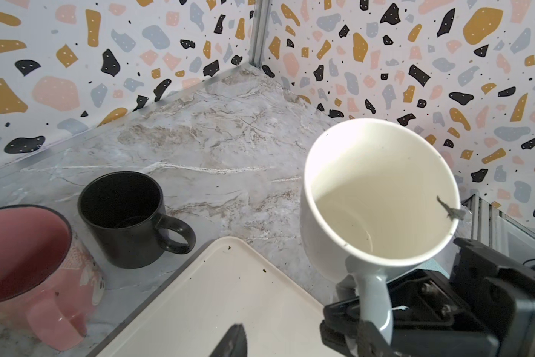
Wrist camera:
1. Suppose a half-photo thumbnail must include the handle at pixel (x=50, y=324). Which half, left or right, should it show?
left
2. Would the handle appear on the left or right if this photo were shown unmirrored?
left
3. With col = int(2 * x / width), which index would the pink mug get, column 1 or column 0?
column 0
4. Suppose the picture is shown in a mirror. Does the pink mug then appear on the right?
yes
